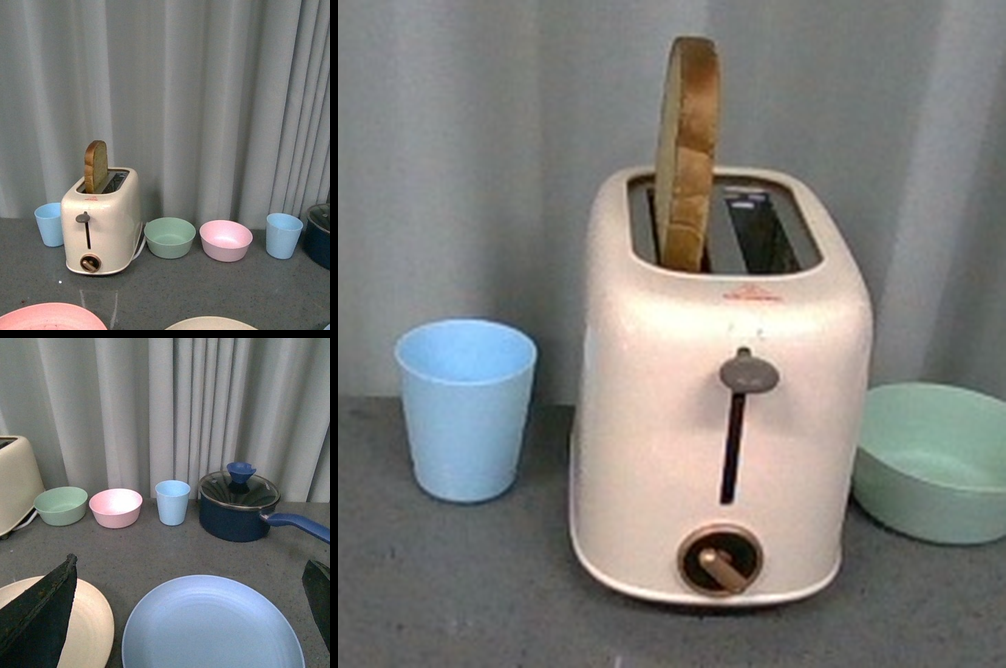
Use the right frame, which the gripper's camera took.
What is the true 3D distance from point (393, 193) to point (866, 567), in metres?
About 0.349 m, straight-line.
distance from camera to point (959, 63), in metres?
Somewhere near 0.667 m.
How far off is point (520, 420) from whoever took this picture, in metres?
Point (520, 420) sits about 0.636 m away.
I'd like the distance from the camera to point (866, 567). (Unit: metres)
The depth is 0.617 m.
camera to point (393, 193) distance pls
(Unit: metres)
It's roughly 0.678 m from the lens.
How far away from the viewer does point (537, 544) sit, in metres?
It's 0.606 m away.
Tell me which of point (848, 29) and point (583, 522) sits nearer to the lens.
Pretty sure it's point (583, 522).
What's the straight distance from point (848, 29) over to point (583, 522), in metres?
0.332 m
